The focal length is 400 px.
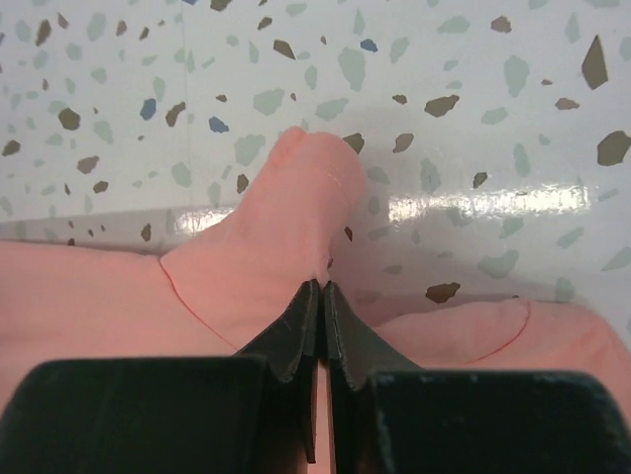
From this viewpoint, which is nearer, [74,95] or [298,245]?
[298,245]

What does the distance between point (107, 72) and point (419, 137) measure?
9.01 inches

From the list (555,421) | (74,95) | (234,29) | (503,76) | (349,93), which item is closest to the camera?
(555,421)

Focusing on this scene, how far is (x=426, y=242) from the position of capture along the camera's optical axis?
0.231m

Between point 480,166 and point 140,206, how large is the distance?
0.228 metres

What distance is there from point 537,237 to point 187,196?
22.0cm

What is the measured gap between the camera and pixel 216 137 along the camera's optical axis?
0.268m

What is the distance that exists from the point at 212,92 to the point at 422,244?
169 mm

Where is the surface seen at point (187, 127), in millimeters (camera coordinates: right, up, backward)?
(-87, 74, -274)

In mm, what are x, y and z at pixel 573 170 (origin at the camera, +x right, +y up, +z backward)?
(138, 36, -208)

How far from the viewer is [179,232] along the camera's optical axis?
10.94 inches

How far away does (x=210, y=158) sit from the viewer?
0.269 metres

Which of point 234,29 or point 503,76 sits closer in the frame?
point 503,76

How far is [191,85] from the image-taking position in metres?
0.272

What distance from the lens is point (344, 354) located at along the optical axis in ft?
0.268

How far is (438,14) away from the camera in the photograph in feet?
0.742

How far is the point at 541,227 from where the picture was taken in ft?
0.699

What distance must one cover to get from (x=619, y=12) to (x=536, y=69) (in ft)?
0.148

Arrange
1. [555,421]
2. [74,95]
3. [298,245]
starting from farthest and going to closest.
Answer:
[74,95] → [298,245] → [555,421]

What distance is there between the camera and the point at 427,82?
0.749 feet

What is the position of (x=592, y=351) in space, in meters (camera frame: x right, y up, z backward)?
(0.140, -0.058, -0.194)

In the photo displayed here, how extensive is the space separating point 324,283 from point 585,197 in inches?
6.08
